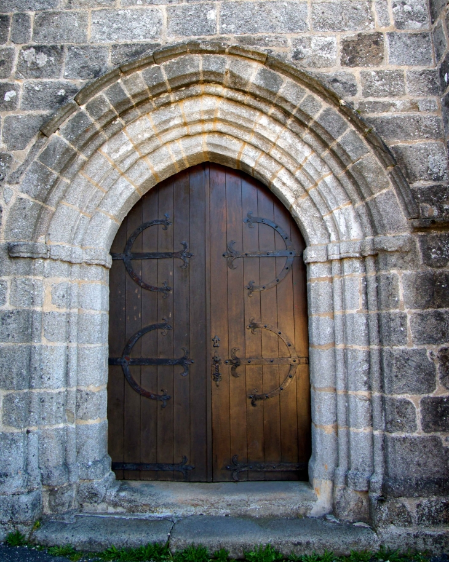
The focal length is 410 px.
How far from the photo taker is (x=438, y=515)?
107 inches

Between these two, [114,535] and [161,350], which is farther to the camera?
[161,350]

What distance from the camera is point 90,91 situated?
3082 millimetres

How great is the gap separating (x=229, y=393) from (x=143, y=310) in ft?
3.30

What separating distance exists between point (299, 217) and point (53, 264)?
1.94 metres

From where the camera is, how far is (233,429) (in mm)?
3363

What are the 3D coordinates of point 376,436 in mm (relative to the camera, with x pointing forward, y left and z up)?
(2887, -1075, -1105)

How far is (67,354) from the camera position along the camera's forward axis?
308cm

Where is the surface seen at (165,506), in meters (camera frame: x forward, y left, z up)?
(3.05, 0.44, -1.69)

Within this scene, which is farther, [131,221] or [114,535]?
[131,221]

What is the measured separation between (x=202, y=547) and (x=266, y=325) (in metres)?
1.64

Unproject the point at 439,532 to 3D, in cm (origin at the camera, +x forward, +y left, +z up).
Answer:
(271, -143, -167)

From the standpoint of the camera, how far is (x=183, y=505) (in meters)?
3.05

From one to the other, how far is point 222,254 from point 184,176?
0.78m

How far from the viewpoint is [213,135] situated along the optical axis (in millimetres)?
3379

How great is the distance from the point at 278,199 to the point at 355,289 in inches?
40.7

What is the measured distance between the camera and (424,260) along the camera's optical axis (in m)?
2.91

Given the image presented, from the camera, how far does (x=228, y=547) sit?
2.72 metres

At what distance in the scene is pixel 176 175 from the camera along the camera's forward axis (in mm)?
3607

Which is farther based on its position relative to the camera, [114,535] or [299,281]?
[299,281]

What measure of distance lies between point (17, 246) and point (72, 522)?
2017 millimetres
